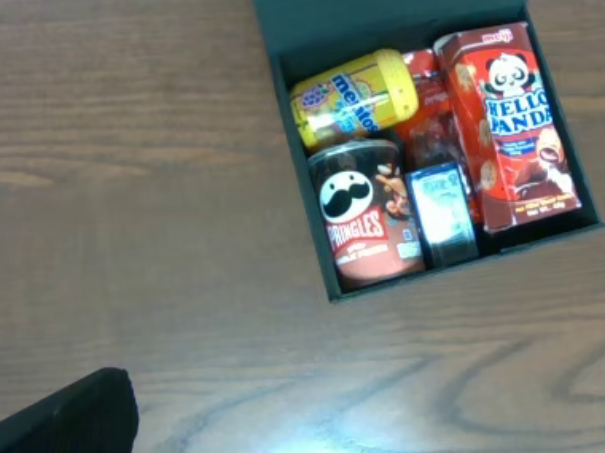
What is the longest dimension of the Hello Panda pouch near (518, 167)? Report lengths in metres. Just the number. 0.139
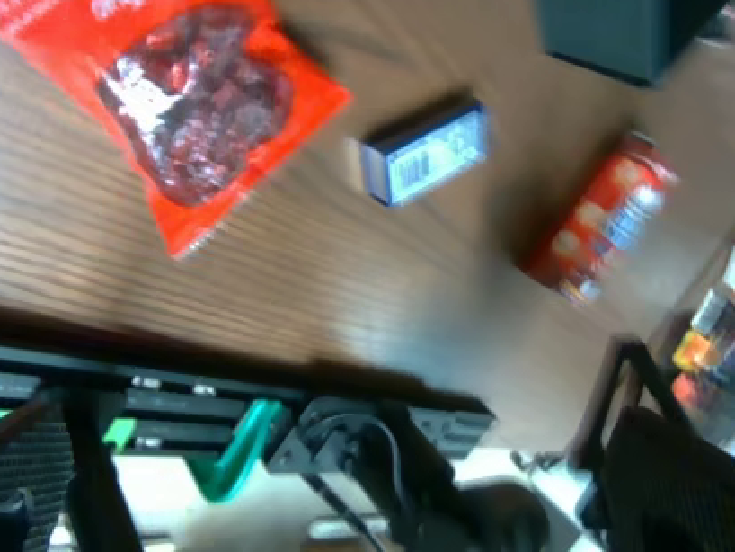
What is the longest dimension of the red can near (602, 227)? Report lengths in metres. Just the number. 0.134
